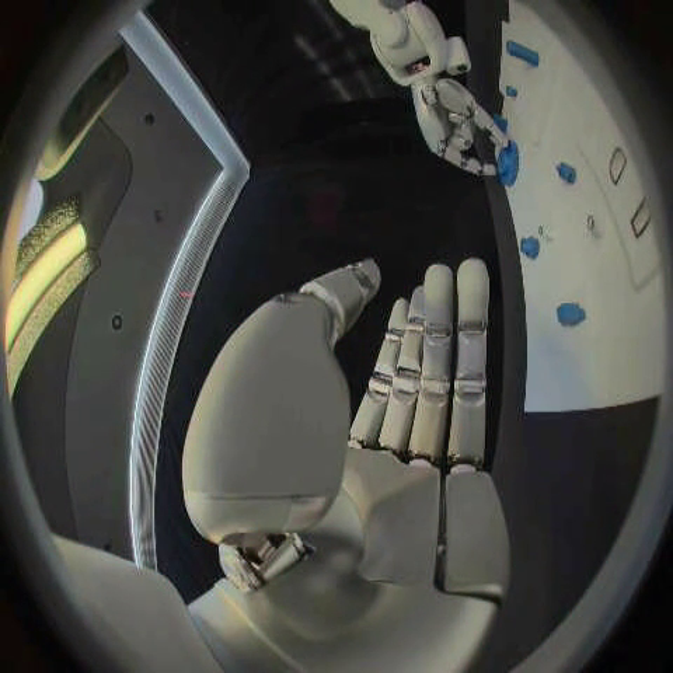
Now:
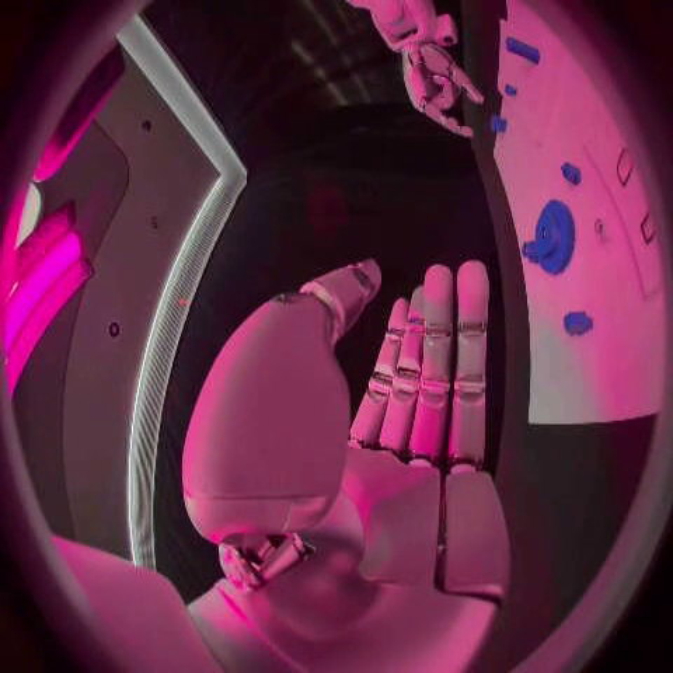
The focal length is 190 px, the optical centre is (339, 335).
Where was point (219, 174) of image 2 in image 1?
[222, 168]
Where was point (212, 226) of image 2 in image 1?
[214, 221]
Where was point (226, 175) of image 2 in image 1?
[229, 170]
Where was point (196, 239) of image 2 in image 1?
[198, 233]
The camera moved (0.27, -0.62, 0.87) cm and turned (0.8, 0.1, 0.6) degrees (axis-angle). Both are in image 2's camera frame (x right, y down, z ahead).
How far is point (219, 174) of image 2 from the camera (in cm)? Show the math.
Same point in image 1: (222, 168)
Lens distortion: too large to triangulate
Estimated depth: about 141.9 cm
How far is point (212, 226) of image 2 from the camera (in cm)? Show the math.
Same point in image 1: (214, 221)
Lens distortion: too large to triangulate
Estimated depth: about 131.7 cm
